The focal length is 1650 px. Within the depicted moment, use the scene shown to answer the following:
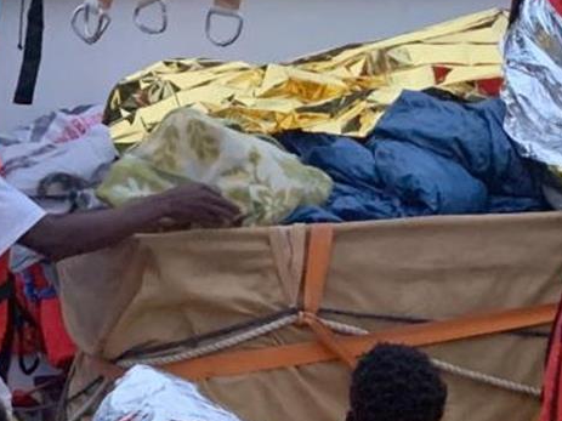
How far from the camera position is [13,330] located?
17.3ft

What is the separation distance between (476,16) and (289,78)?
2.71 feet

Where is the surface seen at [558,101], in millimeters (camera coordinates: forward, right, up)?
(5077, 839, 331)

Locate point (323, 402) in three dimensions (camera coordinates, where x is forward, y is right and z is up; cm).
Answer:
(479, 12, -55)

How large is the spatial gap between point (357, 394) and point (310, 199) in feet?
3.51

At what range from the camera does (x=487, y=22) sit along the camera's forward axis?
5.94m

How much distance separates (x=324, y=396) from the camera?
4791 millimetres

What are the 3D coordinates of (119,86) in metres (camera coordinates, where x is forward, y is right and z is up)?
(5.68, -0.56, 0.43)

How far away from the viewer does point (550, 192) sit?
4.98 meters

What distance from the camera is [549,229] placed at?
489cm

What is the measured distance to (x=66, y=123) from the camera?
528 cm

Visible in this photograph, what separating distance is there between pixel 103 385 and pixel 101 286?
295 mm

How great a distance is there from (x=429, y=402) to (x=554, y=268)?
1243 millimetres

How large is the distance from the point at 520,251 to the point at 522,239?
4 cm

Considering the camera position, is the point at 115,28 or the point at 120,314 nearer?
the point at 120,314

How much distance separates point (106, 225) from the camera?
4308 millimetres

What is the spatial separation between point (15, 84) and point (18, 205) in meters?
1.92

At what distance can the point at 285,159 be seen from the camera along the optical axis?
15.9 feet

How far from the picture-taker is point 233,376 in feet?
15.5
